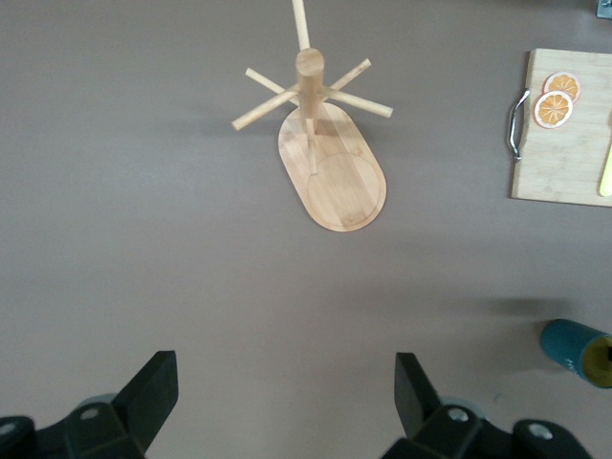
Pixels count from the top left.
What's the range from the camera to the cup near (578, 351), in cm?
roughly 55.8 cm
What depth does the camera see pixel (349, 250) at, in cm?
roughly 62.4 cm
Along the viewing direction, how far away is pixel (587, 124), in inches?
roughly 23.4 in
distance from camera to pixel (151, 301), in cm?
roughly 62.9 cm
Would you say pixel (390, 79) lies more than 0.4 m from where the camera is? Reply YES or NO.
YES
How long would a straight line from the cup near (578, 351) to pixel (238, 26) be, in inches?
roughly 28.8 in
